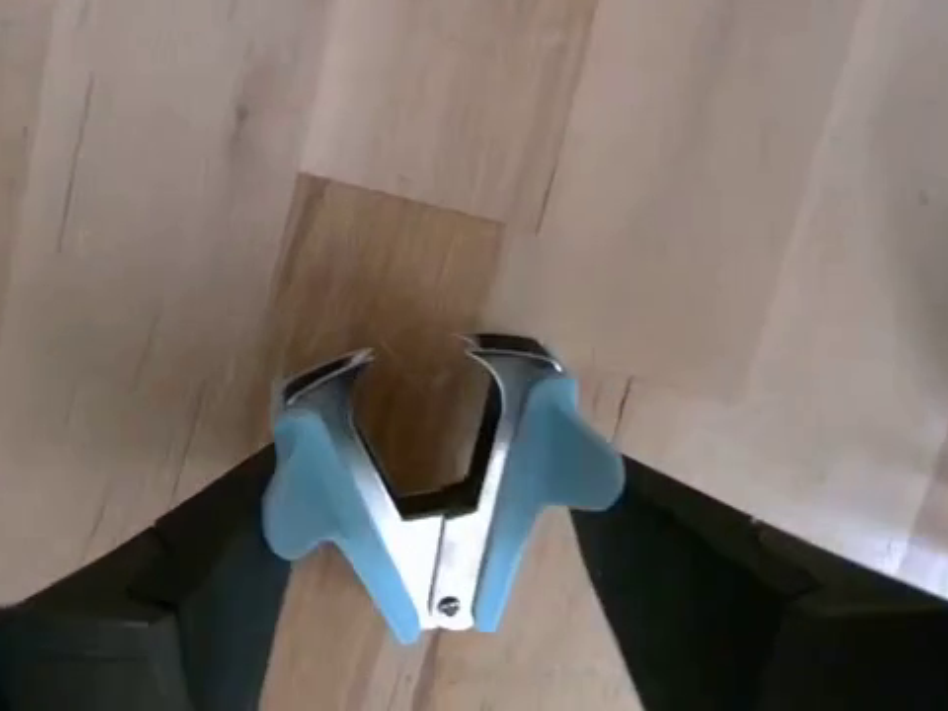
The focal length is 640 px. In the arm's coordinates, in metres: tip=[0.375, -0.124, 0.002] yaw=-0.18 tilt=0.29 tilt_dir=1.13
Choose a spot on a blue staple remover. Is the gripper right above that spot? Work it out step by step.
Blue staple remover: pixel (435, 502)
Going straight down, the gripper lands at: (443, 464)
Error right in the image ≈ -0.002 m
Error up in the image ≈ -0.005 m
Image right, in the arm's axes = (cos(yaw), sin(yaw)) = (cos(-0.18), sin(-0.18)) = (0.984, -0.179)
Image up, in the arm's axes = (-sin(yaw), cos(yaw)) = (0.179, 0.984)
Move = error right · image right + error up · image up = -0.002 · (0.984, -0.179) + (-0.005) · (0.179, 0.984) = (-0.003, -0.005) m
Goal = tip + move = (0.375, -0.124) + (-0.003, -0.005) = (0.372, -0.129) m
Distance to move = √((-0.003)² + (-0.005)²) = 0.006 m
Lined up (within 0.02 m)? 0.006 < 0.02, so yes
